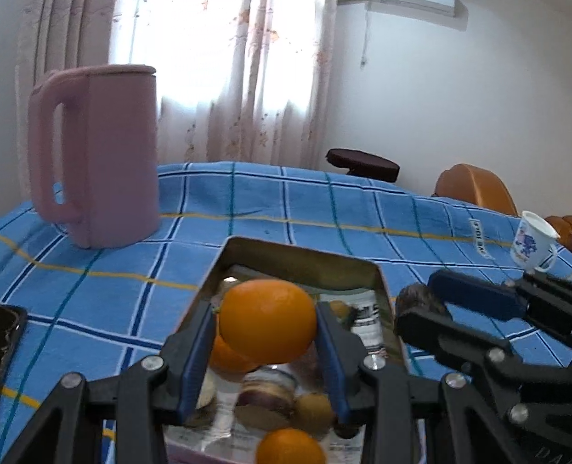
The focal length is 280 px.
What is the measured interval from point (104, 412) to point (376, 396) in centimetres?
7.8

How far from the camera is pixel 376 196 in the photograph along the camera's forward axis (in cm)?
45.7

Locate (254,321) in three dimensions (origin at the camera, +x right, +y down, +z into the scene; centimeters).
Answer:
(-1.1, 3.3, 9.9)

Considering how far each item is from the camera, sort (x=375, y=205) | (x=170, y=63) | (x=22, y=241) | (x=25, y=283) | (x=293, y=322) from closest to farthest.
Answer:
1. (x=293, y=322)
2. (x=25, y=283)
3. (x=22, y=241)
4. (x=375, y=205)
5. (x=170, y=63)

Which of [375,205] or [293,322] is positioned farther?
[375,205]

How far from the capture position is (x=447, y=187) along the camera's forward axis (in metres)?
1.74

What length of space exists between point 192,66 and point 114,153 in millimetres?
1023

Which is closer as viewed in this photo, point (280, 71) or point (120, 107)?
point (120, 107)

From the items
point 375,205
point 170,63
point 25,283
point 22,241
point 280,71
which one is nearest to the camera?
point 25,283

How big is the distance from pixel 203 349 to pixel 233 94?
4.602ft

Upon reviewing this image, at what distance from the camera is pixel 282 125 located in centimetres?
200.1

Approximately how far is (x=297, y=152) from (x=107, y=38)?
1.71m

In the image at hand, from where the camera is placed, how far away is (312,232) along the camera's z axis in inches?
15.57

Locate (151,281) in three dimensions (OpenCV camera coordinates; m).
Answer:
(-0.130, 0.048, 0.249)

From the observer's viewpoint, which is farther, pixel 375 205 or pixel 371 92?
pixel 371 92

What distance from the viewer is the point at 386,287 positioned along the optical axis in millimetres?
225

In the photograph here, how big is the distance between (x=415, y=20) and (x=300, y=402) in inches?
114.39

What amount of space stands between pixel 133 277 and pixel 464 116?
8.938 feet

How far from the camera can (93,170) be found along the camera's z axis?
246 mm

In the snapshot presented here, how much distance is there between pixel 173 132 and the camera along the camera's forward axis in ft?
3.59

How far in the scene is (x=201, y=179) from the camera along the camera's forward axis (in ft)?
1.37

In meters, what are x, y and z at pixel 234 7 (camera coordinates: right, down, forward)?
(-0.224, -1.109, 1.034)

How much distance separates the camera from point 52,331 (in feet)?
0.53
